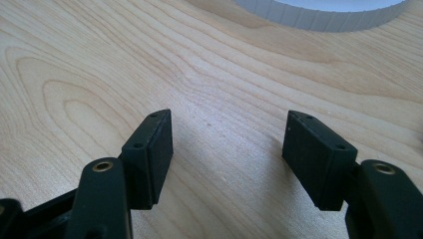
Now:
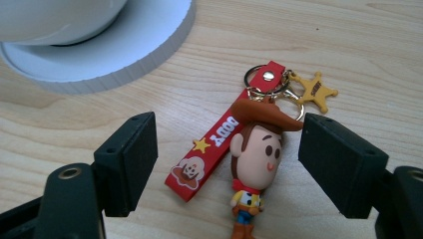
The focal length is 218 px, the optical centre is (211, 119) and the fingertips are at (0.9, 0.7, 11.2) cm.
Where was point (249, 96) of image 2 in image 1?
out of view
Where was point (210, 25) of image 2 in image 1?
out of view
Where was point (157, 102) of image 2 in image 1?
[383, 58]
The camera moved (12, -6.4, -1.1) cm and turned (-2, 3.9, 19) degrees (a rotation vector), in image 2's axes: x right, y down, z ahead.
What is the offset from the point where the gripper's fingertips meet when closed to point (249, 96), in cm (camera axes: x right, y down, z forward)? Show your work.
Same point in image 1: out of view, so can't triangulate
Estimated depth ≈ 14.0 cm
Right of the camera = (x − centre x) × depth / focal length = (249 − 211) × 14.0 / 218 = 2.4 cm
Down from the camera = (y − centre y) × depth / focal length = (96 − 119) × 14.0 / 218 = -1.5 cm
From the fingertips = (right, down, depth) − fingertips = (2.4, -1.5, 14.0) − (0.9, 0.7, 11.2) = (1.5, -2.2, 2.8) cm
If I closed now, would that point be between the fingertips? no
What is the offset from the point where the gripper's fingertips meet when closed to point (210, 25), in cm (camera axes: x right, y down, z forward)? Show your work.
Same point in image 1: out of view, so can't triangulate
Estimated depth ≈ 18.4 cm
Right of the camera = (x − centre x) × depth / focal length = (210 − 211) × 18.4 / 218 = -0.1 cm
Down from the camera = (y − centre y) × depth / focal length = (25 − 119) × 18.4 / 218 = -7.9 cm
From the fingertips = (right, down, depth) − fingertips = (-0.1, -7.9, 18.4) − (0.9, 0.7, 11.2) = (-1.0, -8.6, 7.2) cm
If I closed now, would that point be between the fingertips? no
